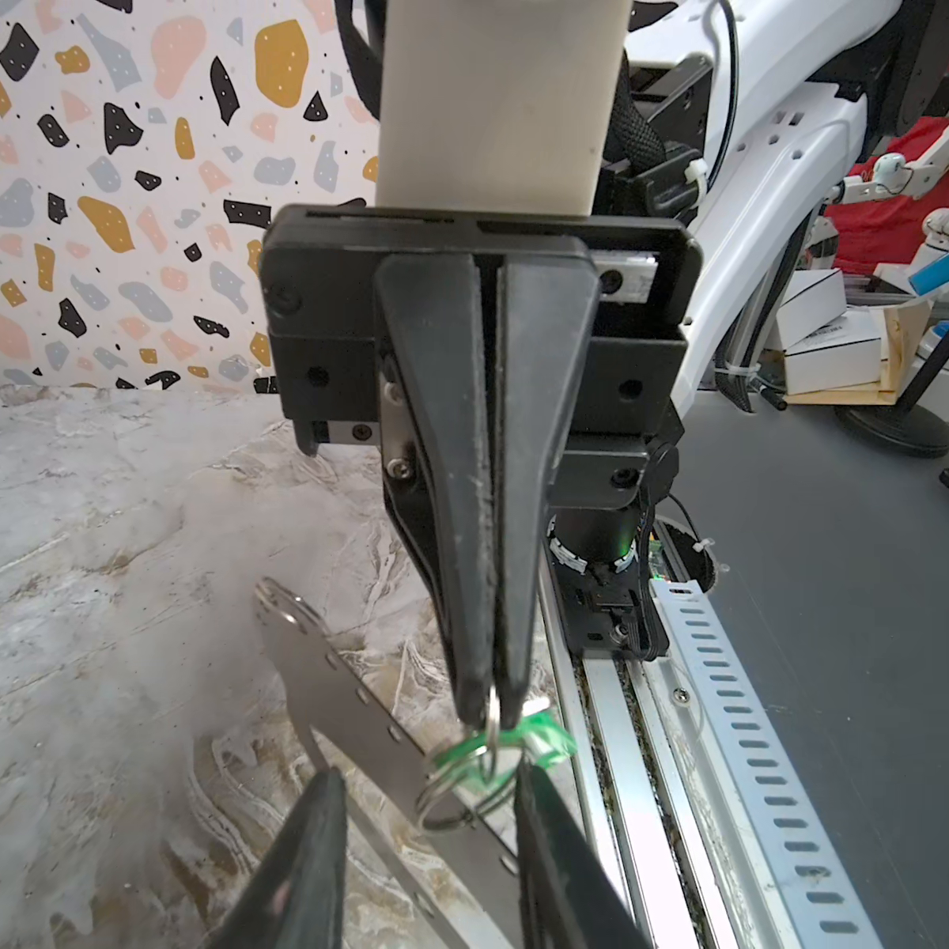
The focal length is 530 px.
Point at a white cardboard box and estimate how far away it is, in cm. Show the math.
Pixel: (837, 357)
Edge pixels: (829, 321), (839, 386)
Size in pixels = √((839 - 829)² + (386 - 321)²) = 66 px
Actual size ≈ 7.6 cm
Distance from the camera = focal length × actual size / size in pixels = 530 × 7.6 / 66 = 61.0 cm
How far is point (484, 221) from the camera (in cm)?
12.5
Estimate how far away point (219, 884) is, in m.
0.26
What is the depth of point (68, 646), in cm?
36.0
